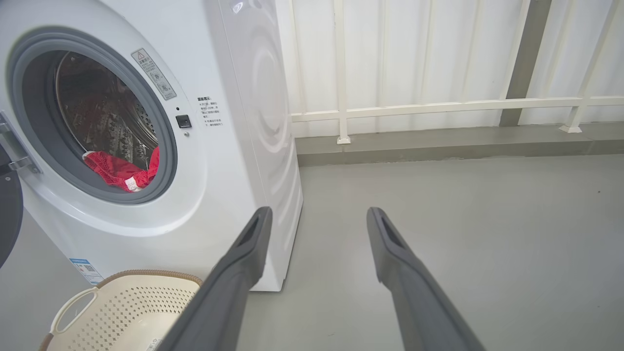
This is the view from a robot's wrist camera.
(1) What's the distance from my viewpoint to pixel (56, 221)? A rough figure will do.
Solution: 0.55 m
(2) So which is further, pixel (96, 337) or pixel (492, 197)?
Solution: pixel (492, 197)
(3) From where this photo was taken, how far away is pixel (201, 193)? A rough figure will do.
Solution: 0.46 m
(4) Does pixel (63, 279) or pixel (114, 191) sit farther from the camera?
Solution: pixel (63, 279)
